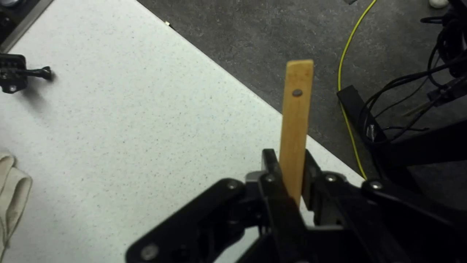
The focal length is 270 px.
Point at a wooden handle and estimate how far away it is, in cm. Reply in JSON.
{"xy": [299, 73], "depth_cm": 13.3}
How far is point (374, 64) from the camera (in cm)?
105.3
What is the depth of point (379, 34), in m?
1.069
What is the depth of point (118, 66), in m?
0.352
